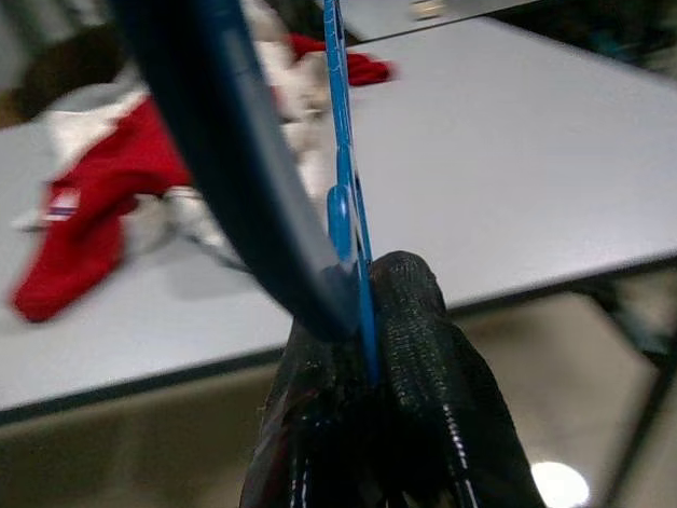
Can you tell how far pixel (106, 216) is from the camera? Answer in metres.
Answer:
0.350 m
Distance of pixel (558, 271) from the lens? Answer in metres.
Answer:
0.295 m
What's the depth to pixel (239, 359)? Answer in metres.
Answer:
0.272 m
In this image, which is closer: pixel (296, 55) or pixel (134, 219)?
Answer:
pixel (134, 219)
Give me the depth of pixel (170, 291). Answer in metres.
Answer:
0.322 m
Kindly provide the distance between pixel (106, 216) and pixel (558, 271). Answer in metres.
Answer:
0.343 m
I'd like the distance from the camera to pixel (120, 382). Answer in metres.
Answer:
0.262 m
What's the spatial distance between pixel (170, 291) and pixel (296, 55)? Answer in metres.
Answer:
0.321 m
